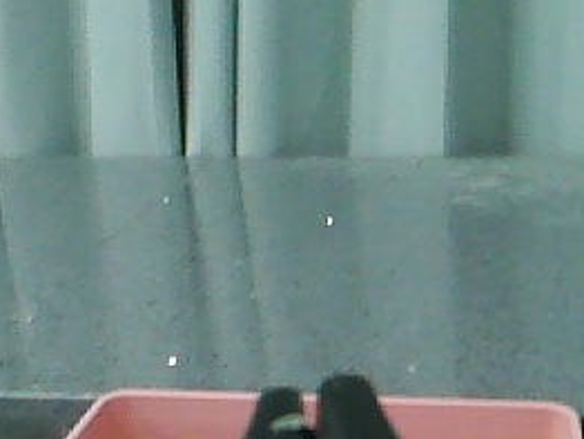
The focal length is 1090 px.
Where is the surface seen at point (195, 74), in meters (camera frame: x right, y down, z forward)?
(-0.104, -0.155, 1.170)

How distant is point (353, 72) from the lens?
46.48 inches

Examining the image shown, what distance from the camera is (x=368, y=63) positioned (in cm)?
116.5

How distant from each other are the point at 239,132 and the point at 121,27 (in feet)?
0.55

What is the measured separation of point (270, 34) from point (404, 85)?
150mm

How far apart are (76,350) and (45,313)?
0.246 feet

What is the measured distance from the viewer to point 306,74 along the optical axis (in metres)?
1.17

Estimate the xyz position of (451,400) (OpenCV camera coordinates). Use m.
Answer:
(0.083, 0.094, 0.578)

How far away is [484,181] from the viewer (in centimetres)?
101.9

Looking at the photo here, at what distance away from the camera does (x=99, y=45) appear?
1182 mm

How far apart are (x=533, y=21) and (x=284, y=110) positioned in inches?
10.95

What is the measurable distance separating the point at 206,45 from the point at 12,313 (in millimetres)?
500

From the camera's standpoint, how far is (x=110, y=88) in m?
1.20

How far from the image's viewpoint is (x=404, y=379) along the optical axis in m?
0.60

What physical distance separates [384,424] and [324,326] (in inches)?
23.05

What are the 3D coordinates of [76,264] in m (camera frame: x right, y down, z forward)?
(-0.160, 0.033, 0.823)

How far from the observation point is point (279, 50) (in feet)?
3.77

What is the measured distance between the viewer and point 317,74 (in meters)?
1.18
